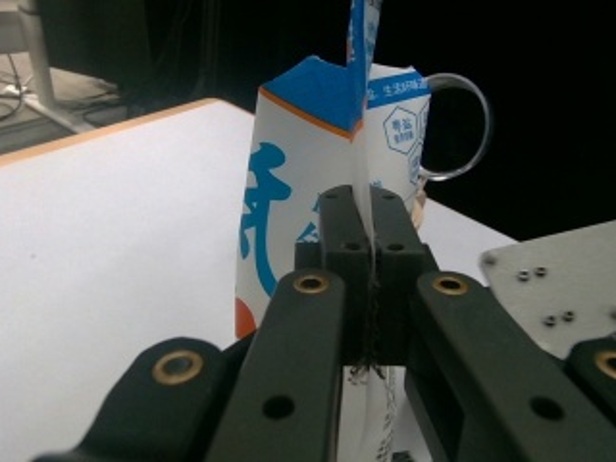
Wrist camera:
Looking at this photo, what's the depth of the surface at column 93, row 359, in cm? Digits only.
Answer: 27.4
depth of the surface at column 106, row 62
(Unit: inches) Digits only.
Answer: 70.8
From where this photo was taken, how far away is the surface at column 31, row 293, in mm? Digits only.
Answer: 305
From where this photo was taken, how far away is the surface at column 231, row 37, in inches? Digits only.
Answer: 58.3
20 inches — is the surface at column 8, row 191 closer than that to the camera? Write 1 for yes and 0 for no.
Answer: 1
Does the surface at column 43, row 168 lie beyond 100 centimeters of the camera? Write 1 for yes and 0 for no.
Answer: 0
